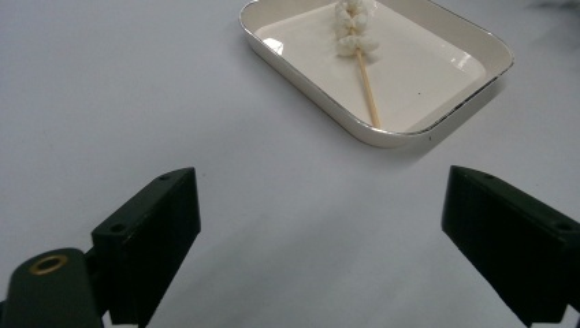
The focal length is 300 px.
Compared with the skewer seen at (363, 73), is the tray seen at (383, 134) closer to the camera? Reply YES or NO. YES.
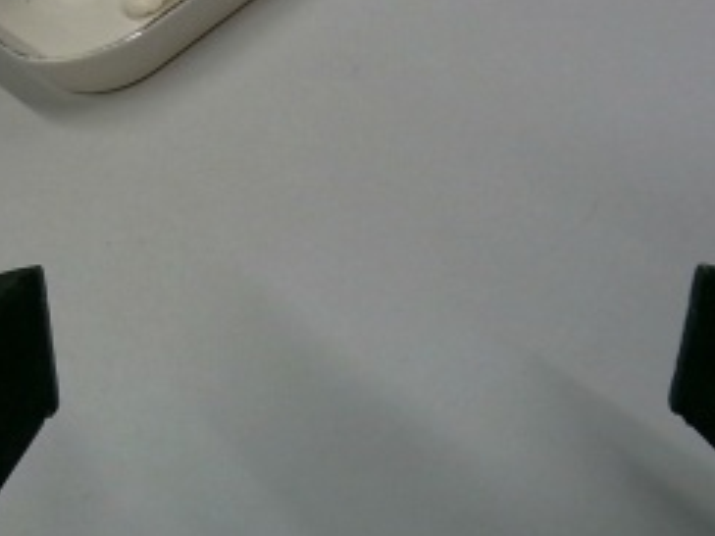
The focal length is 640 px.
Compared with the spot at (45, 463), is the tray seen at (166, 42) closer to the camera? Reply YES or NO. NO.
